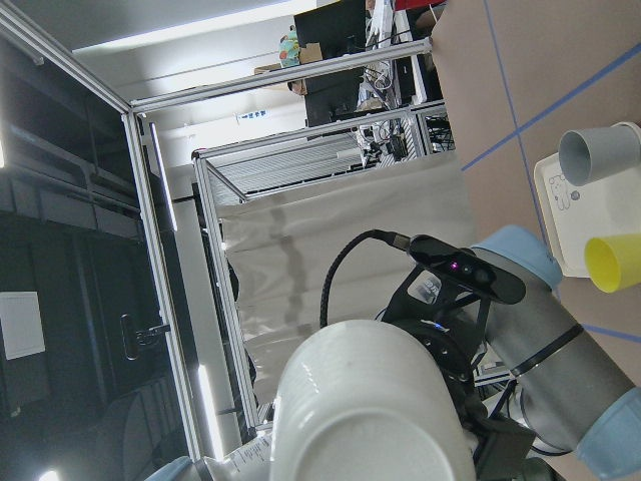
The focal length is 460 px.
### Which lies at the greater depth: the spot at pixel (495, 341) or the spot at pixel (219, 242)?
the spot at pixel (219, 242)

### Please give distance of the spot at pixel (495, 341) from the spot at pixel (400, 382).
23.7 cm

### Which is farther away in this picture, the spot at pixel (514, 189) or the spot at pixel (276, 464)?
the spot at pixel (514, 189)

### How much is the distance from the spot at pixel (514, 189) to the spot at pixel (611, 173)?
41.4 cm

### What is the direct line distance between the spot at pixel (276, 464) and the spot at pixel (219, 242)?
180.6 cm

